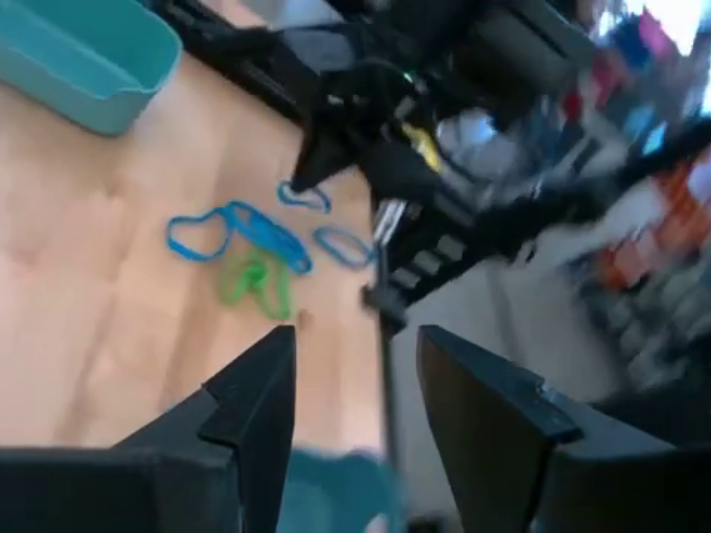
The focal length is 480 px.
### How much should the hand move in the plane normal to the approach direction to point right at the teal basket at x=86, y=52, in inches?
Go 7.8 inches to the left and 3.6 inches up.

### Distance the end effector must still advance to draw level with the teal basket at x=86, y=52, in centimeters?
The teal basket at x=86, y=52: 33.3 centimeters.

